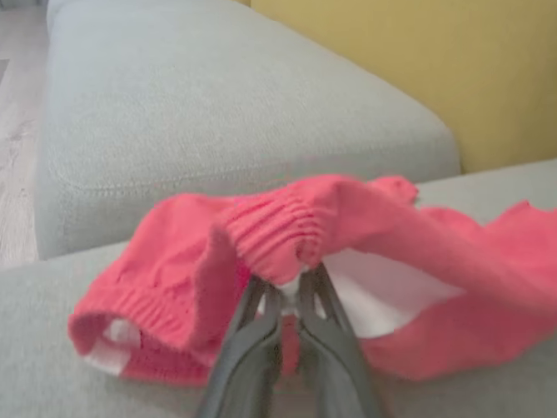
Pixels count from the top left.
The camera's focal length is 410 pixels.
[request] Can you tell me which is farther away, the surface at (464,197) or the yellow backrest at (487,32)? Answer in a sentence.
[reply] Comparing the surface at (464,197) with the yellow backrest at (487,32), the object at greater depth is the yellow backrest at (487,32).
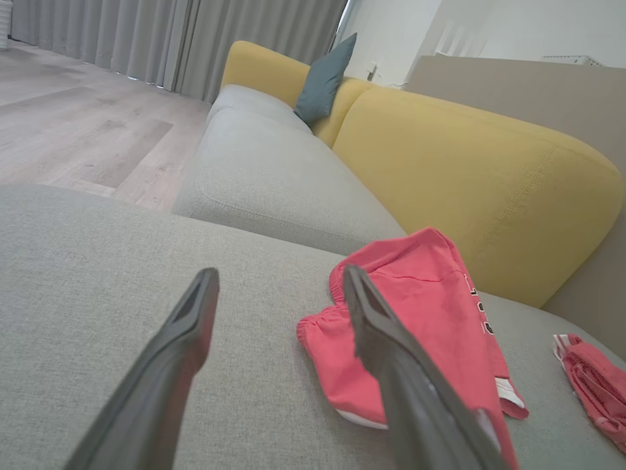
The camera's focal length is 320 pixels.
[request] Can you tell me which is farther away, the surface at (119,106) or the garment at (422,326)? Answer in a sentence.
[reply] Comparing the surface at (119,106) with the garment at (422,326), the object at greater depth is the surface at (119,106).
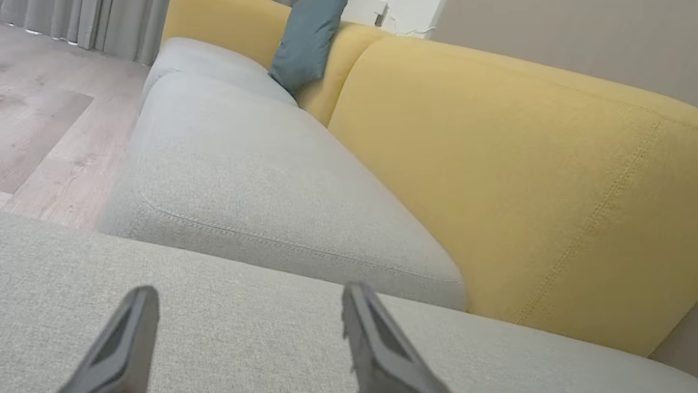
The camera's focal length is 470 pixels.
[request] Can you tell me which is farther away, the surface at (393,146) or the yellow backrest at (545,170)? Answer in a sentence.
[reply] Comparing the surface at (393,146) with the yellow backrest at (545,170), the object at greater depth is the surface at (393,146).
